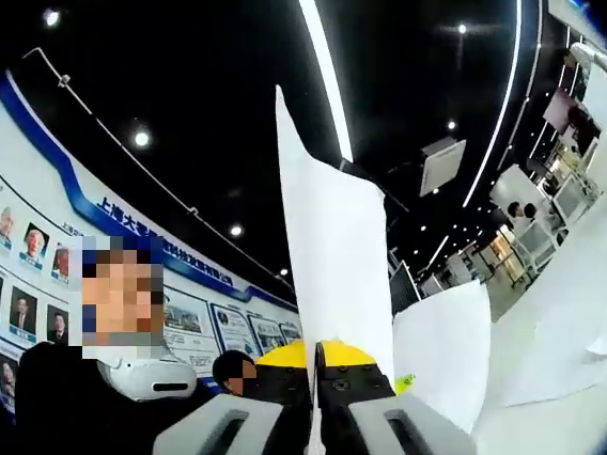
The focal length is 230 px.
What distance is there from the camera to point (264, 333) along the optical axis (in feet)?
9.39

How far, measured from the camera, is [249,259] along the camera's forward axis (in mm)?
3450

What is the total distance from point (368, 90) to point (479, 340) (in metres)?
2.61

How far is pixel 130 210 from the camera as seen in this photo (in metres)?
1.59

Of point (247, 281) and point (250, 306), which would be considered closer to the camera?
point (250, 306)

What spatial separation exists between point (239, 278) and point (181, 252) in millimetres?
1282

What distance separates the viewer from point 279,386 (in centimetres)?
6.7

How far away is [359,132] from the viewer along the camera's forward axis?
99.65 inches

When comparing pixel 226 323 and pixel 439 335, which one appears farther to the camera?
pixel 226 323

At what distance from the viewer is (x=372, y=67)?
1.91m

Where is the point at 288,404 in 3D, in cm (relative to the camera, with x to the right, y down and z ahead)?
(-0.6, 5.9, 5.8)

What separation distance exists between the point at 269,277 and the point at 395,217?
11.825ft

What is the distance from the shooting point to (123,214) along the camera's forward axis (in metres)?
1.46

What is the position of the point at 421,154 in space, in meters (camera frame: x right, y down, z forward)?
(1.670, -1.076, 2.793)

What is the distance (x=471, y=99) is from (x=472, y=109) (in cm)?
19.9

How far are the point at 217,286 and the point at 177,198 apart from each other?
1.11m

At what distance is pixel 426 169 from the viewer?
2.83 metres

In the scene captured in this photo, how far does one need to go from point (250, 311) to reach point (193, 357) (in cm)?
153.7

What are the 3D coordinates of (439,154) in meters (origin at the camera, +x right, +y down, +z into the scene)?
(1.927, -1.083, 2.682)

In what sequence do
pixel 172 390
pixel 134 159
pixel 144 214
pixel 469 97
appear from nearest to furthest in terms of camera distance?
pixel 172 390 → pixel 134 159 → pixel 144 214 → pixel 469 97

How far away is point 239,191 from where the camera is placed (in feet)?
8.17

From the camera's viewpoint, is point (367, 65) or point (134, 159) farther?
point (367, 65)

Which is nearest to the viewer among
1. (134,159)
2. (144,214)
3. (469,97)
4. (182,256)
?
(134,159)
